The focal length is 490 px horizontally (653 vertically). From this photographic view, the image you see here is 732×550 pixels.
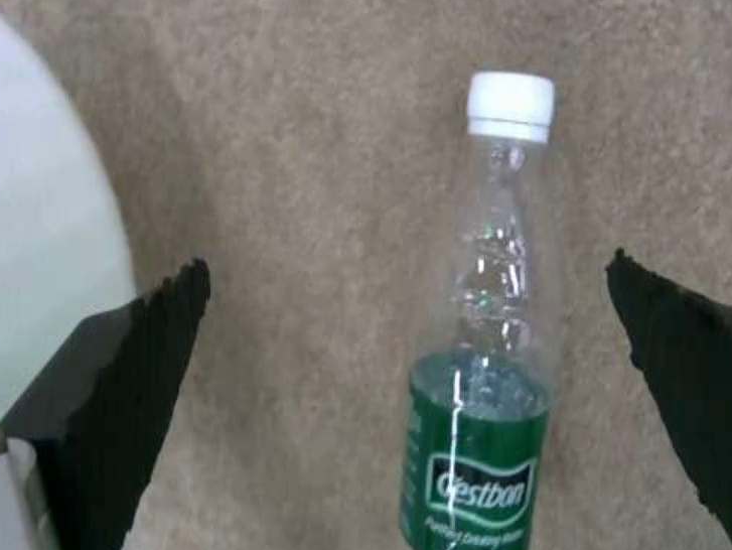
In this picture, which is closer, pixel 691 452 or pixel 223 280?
pixel 691 452

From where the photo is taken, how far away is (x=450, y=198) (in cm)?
23.2

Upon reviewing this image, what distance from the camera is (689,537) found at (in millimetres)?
216

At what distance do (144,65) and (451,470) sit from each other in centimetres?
24.8

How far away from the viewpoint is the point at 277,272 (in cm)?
28.3

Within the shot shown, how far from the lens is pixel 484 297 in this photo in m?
0.194

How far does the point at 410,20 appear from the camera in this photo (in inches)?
8.87

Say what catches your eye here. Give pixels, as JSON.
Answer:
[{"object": "clear bottle", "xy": [481, 371]}]

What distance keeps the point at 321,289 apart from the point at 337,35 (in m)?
0.100

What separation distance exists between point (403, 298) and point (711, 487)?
0.170 meters

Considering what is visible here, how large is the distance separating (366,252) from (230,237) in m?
0.089

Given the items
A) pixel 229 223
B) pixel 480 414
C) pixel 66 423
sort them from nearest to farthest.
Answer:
1. pixel 66 423
2. pixel 480 414
3. pixel 229 223

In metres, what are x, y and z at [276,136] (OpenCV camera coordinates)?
(-0.049, -0.056, 0.266)

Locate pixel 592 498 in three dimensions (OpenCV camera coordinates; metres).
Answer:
(0.108, 0.080, 0.231)

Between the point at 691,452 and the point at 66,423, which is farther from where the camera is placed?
the point at 691,452

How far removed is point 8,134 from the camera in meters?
0.190

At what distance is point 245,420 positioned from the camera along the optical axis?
315 mm

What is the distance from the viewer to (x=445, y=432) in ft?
0.615
